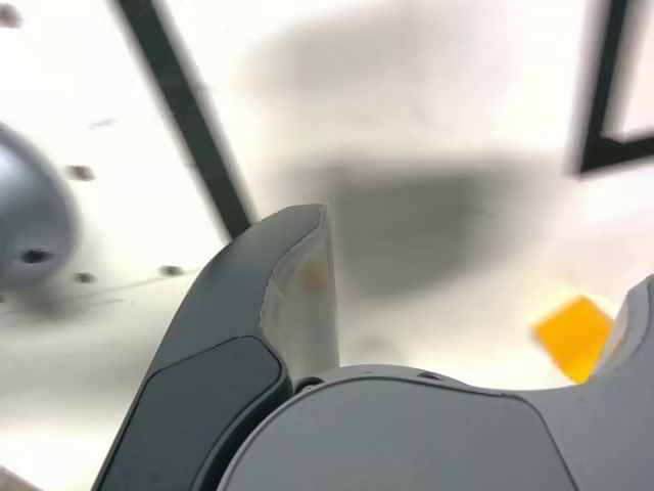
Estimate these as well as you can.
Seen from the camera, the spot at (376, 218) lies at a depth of 8.6 inches.
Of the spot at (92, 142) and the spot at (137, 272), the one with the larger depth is the spot at (137, 272).
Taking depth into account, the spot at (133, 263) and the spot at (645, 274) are 12.7 inches apart.
